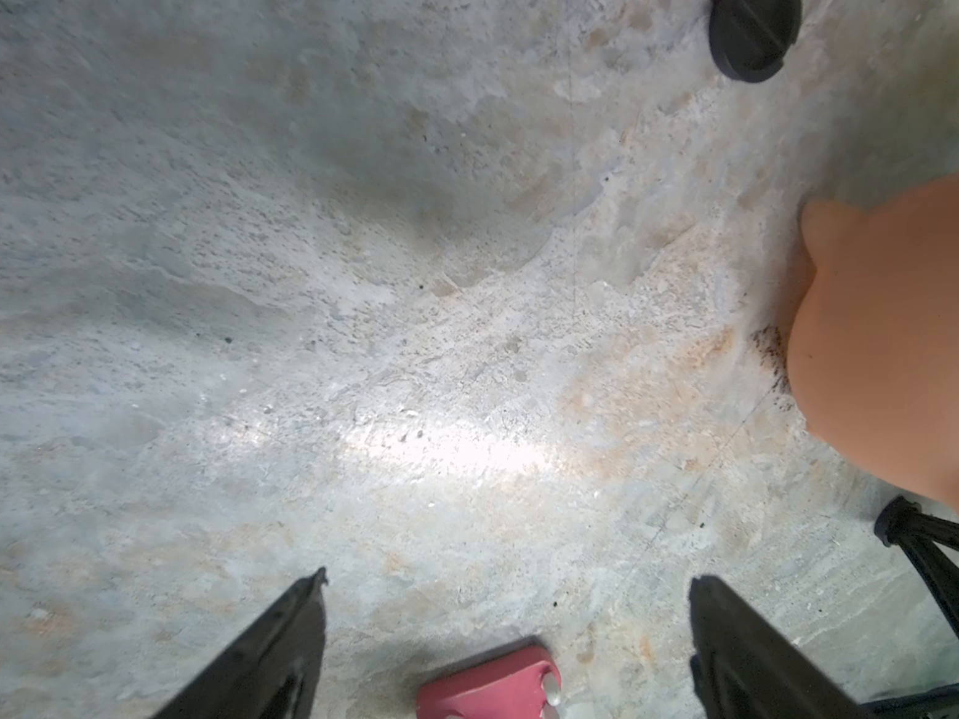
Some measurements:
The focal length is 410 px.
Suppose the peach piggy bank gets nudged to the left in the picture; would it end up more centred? yes
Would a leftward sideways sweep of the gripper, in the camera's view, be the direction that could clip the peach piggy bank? no
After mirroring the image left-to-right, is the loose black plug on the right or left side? left
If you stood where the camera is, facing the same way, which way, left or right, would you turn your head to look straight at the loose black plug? right
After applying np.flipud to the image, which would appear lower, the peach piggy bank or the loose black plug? the loose black plug
